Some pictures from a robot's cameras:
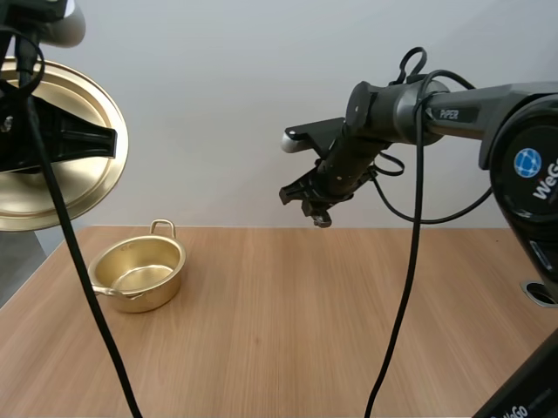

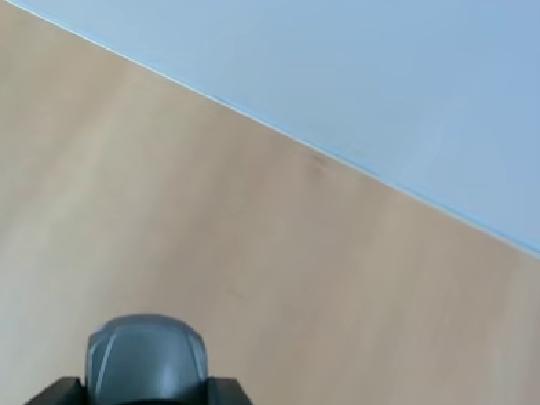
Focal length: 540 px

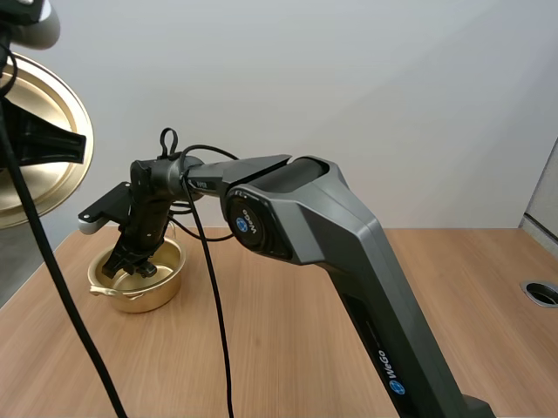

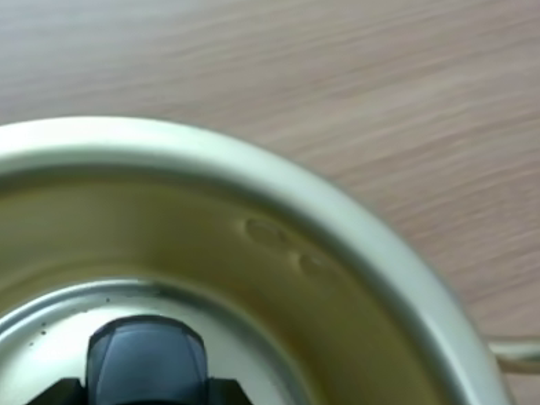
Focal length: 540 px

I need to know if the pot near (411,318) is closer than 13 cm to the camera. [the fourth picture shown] Yes.
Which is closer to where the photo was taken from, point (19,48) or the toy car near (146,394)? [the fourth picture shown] The toy car near (146,394).
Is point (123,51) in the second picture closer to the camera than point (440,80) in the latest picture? No.
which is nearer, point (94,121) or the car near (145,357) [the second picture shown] The car near (145,357).
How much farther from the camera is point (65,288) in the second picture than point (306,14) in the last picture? 7.1 cm.
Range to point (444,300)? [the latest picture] 10.4 cm.
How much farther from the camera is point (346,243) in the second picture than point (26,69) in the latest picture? 13.6 cm.
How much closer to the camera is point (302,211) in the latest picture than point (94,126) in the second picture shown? 21.8 cm.
